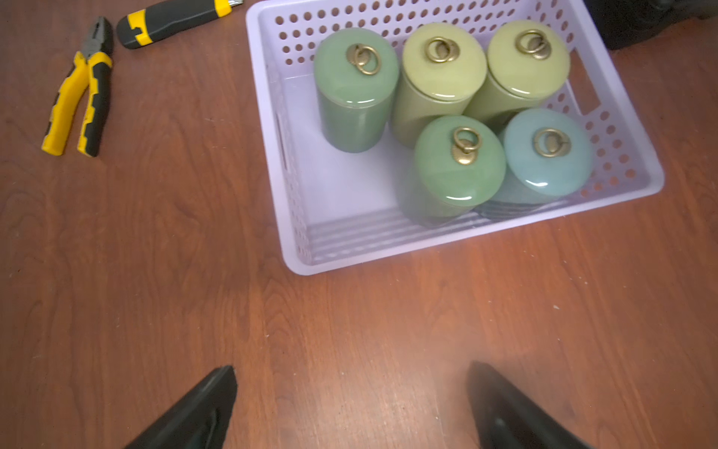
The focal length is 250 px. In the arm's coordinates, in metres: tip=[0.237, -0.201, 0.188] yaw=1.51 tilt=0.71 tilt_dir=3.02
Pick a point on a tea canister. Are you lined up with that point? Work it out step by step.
Tea canister: at (442, 78)
Going straight down, the gripper lands at: (345, 323)
Error right in the image ≈ 0.085 m
Error up in the image ≈ 0.205 m
Image right, in the arm's axes = (cos(yaw), sin(yaw)) = (cos(1.51), sin(1.51)) = (0.061, 0.998)
Image up, in the arm's axes = (-sin(yaw), cos(yaw)) = (-0.998, 0.061)
Move = error right · image right + error up · image up = 0.085 · (0.061, 0.998) + 0.205 · (-0.998, 0.061) = (-0.199, 0.097) m
Target = tip + move = (0.237, -0.201) + (-0.199, 0.097) = (0.038, -0.104) m
Length of the move = √((-0.199)² + 0.097²) = 0.221 m
Lined up (within 0.02 m)? 0.221 ≥ 0.02, so no
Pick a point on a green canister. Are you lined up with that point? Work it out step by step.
Green canister: at (355, 60)
Going straight down, the gripper lands at: (345, 323)
Error right in the image ≈ 0.006 m
Error up in the image ≈ 0.215 m
Image right, in the arm's axes = (cos(yaw), sin(yaw)) = (cos(1.51), sin(1.51)) = (0.061, 0.998)
Image up, in the arm's axes = (-sin(yaw), cos(yaw)) = (-0.998, 0.061)
Move = error right · image right + error up · image up = 0.006 · (0.061, 0.998) + 0.215 · (-0.998, 0.061) = (-0.214, 0.019) m
Target = tip + move = (0.237, -0.201) + (-0.214, 0.019) = (0.023, -0.182) m
Length of the move = √((-0.214)² + 0.019²) = 0.215 m
Lined up (within 0.02 m)? 0.215 ≥ 0.02, so no
